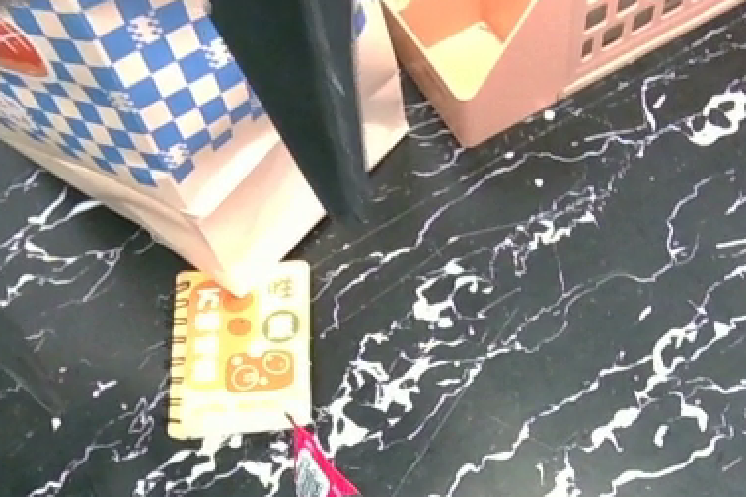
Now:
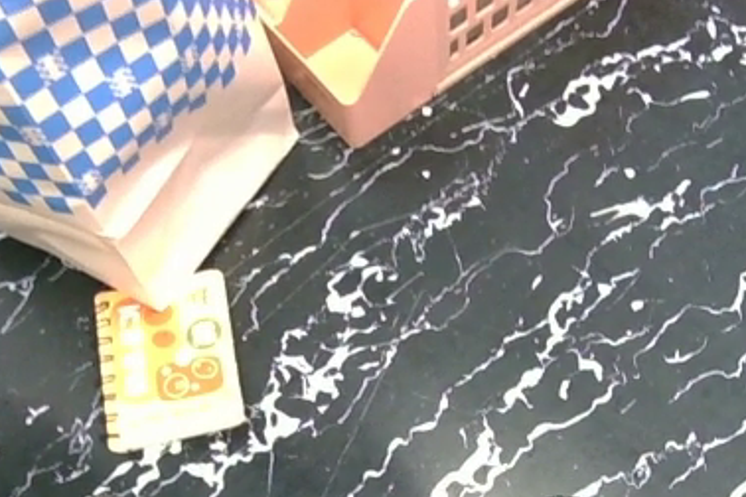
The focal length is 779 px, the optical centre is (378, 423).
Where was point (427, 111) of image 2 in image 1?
[549, 115]
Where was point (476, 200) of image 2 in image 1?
[590, 216]
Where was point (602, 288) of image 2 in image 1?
[720, 328]
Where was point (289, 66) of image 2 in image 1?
[407, 54]
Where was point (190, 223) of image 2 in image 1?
[281, 210]
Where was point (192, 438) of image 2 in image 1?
[253, 434]
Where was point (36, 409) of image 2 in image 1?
[104, 383]
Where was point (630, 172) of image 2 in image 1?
out of view
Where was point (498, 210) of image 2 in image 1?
[613, 229]
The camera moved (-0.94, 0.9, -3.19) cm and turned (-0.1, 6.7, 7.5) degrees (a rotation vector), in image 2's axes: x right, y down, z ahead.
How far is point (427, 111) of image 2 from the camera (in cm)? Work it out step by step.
Same point in image 1: (549, 115)
Lens distortion: small
With the camera's turn undone = (549, 115) rotated by (0.1, -6.7, -7.5) degrees = (415, 105)
Disparity in x = 415 - 427 = -12 px
Pixels from centre = 415 - 378 = 37 px
Depth = (focal length * move right - pixels from centre * move ahead) / disparity = (779 * (-0.94) - 37 * (-3.19)) / (-12) = (-732.26 - (-118.03)) / (-12) = -614.23 / (-12) = 51.2 cm
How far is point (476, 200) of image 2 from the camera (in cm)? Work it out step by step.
Same point in image 1: (590, 216)
Lens distortion: small
With the camera's turn undone = (590, 216) rotated by (0.1, -6.7, -7.5) degrees = (467, 200)
Disparity in x = 467 - 476 = -9 px, too small to triangulate
Depth ~ 48.3 cm
